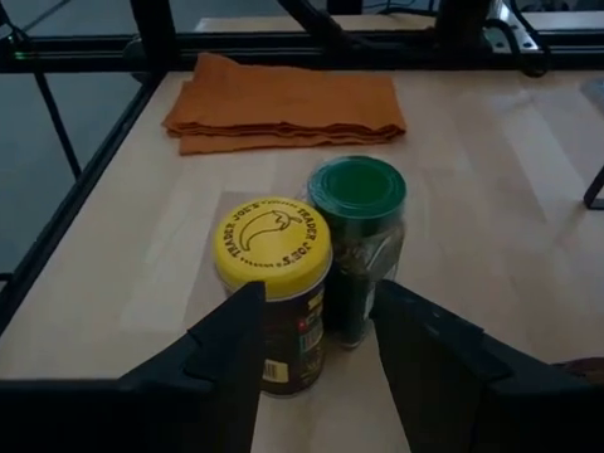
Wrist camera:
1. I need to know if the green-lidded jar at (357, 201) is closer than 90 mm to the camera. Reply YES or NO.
NO
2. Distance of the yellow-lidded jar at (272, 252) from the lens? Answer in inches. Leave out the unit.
6.2
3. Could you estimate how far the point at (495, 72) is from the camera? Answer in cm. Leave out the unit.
48.8
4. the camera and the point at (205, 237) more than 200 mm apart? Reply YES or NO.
YES
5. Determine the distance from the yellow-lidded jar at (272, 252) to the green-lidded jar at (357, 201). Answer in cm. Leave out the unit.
4.7
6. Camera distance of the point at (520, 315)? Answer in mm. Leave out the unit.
261
